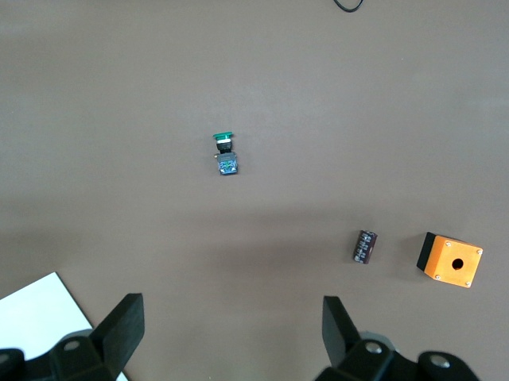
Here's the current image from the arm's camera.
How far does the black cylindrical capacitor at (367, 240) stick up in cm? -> 2.5
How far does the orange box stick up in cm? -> 6.1
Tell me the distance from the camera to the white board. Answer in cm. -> 57.1
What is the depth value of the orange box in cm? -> 56.3
